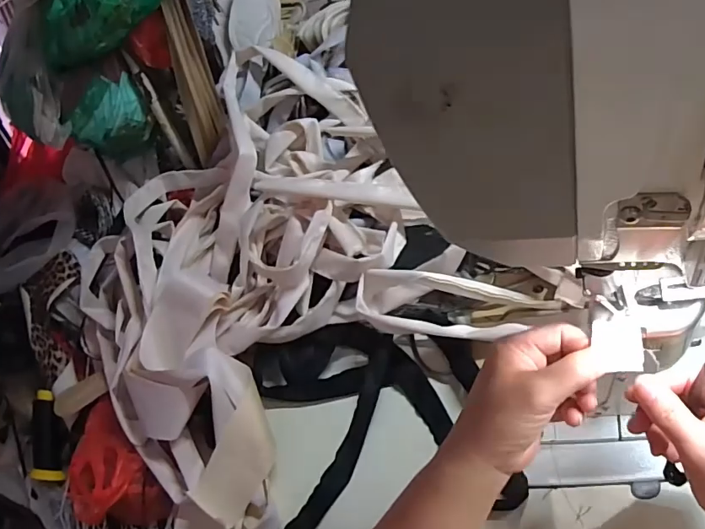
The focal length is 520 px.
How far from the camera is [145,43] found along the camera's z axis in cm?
63.5

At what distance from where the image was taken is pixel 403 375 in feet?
1.726

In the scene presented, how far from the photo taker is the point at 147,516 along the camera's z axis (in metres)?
0.557

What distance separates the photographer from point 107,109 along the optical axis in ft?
2.080

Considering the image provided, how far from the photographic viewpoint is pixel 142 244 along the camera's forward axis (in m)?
0.623

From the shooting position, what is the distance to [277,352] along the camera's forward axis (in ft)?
1.898

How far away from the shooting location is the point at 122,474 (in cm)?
54.0

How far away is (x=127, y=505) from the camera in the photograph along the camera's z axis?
1.814ft
